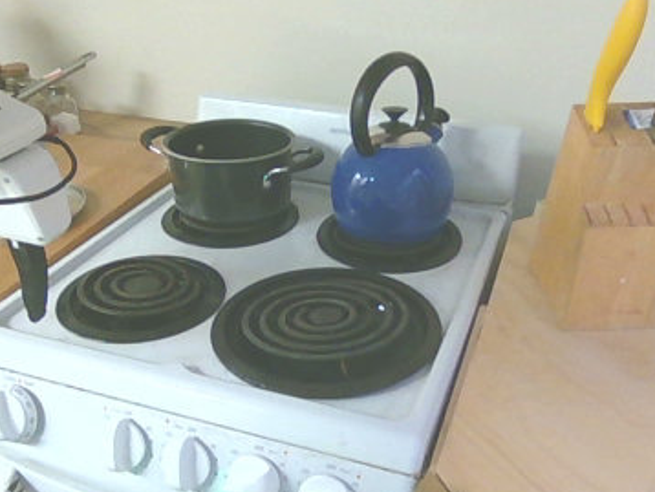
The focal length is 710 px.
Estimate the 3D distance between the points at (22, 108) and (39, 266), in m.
0.142
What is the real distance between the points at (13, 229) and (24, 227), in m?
0.013
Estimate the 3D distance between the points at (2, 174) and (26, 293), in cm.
13.1
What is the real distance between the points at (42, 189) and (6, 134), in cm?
5.0
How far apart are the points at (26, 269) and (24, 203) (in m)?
0.082
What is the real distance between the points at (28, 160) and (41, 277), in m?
0.126
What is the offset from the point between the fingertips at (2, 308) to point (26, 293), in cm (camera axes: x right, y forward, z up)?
4.1, -4.4, 1.3
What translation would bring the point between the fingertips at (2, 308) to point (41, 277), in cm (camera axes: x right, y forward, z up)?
5.3, -3.9, 2.8
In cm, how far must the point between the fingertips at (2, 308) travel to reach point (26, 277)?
7.8
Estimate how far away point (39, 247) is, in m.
0.631
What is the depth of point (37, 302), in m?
0.657
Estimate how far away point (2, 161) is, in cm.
54.8
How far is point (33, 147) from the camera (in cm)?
57.3
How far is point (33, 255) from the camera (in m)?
0.627
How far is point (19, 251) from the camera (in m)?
0.616
